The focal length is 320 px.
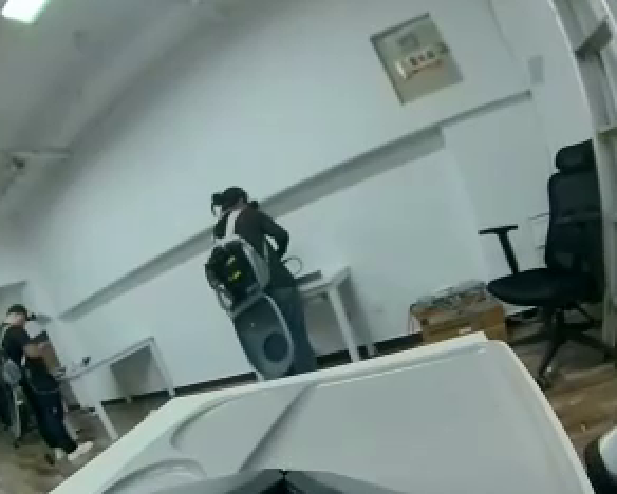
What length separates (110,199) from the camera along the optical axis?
2.934 metres

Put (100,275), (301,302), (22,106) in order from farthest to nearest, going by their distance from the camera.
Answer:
(100,275) > (22,106) > (301,302)

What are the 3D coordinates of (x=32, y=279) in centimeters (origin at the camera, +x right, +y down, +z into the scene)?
(-367.9, 28.2, 339.7)

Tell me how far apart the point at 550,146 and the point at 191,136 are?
8.784 feet

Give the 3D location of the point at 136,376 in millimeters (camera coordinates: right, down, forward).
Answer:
(-2077, 1511, 3277)

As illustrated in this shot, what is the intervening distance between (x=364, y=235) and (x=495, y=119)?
1224 mm

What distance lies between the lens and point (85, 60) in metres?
2.301

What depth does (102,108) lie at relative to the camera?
2792 millimetres

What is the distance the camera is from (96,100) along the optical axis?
264.7 centimetres

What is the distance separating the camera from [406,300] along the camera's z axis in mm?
2410

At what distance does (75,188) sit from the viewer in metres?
3.066

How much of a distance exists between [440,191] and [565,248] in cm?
92.1

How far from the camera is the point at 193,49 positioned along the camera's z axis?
250.5 centimetres

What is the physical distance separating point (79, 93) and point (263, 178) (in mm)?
1941

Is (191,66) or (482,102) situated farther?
(191,66)

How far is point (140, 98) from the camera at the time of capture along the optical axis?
2700mm

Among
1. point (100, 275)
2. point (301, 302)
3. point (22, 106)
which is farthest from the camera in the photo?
point (100, 275)

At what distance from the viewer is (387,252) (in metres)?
2.408

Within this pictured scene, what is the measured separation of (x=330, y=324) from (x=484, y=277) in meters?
1.253

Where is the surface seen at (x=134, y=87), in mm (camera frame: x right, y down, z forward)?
(-1589, -1573, 2705)

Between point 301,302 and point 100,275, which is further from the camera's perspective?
point 100,275

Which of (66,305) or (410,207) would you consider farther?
(66,305)

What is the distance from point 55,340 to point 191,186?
3219 millimetres
